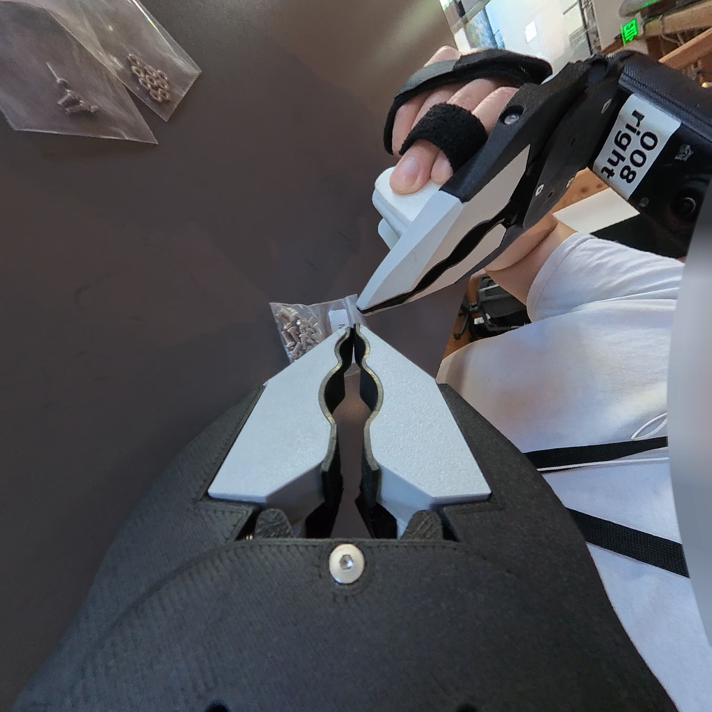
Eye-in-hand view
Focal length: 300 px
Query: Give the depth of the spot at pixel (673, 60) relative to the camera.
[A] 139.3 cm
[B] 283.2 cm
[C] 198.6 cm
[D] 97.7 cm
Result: B
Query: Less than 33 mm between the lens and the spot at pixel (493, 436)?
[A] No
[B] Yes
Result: A
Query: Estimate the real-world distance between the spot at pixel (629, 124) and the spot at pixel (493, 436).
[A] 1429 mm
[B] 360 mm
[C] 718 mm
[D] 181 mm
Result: D
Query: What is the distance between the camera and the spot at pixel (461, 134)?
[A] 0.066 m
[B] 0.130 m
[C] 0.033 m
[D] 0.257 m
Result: B
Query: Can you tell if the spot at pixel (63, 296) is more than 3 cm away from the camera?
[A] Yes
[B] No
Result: A
